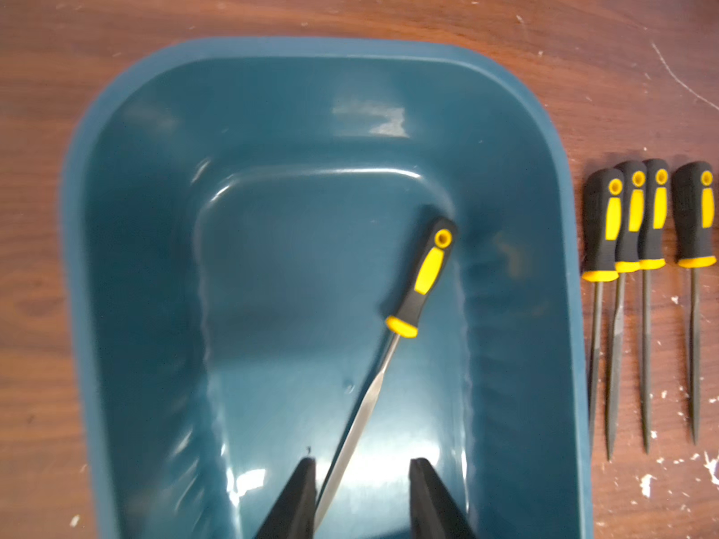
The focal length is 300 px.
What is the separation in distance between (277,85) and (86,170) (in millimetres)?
63

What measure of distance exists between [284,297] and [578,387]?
0.13 m

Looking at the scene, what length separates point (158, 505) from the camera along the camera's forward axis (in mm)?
103

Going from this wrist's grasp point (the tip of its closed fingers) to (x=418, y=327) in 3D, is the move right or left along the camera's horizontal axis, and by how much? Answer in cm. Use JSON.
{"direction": "right", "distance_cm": 3.3}

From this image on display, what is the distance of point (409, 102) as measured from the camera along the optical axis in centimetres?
12.4

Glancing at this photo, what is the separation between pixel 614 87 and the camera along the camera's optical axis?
7.97 inches

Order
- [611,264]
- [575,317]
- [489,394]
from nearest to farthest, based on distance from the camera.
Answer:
1. [575,317]
2. [489,394]
3. [611,264]

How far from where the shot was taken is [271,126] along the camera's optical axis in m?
0.13

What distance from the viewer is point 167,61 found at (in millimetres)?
90

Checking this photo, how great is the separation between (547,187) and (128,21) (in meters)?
0.20

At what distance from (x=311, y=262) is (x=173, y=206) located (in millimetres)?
65

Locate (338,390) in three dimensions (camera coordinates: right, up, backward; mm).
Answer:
(-11, -61, -158)

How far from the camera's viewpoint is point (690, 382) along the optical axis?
20.5cm

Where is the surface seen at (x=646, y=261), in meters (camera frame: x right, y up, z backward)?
(0.181, 0.004, -0.192)

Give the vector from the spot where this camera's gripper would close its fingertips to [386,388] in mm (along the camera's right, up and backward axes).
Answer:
(15, -5, -71)

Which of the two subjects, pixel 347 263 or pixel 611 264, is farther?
pixel 611 264

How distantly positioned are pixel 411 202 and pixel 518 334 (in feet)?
0.27

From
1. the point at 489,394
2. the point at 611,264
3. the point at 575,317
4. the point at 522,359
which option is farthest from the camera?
the point at 611,264

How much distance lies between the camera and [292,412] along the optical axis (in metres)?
0.15

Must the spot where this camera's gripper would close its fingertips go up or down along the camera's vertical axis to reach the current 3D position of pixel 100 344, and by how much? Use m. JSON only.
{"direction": "up", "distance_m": 0.037}

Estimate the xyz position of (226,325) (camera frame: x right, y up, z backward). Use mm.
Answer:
(-66, -27, -150)

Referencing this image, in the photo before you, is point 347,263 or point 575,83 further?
point 575,83

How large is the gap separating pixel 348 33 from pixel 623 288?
0.717ft

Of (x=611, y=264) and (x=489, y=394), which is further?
(x=611, y=264)

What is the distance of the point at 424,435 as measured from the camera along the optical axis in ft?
0.54

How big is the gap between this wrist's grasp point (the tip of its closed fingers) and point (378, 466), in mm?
82

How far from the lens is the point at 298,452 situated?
0.15 meters
